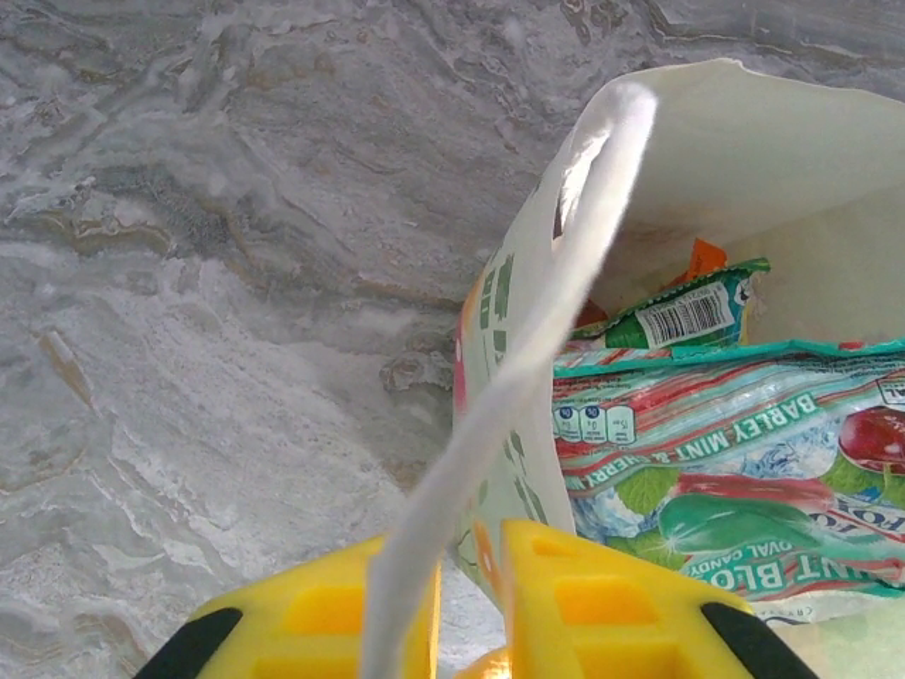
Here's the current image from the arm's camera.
[INFO] sideways offset of the mint packet located at <707, 474> from fingertips (centimeters): 7.4 to the right
[INFO] the green packet located at <682, 318> lateral side relative to the gripper: right
[INFO] gripper approach offset of the mint packet located at <707, 474> (centimeters): 6.8
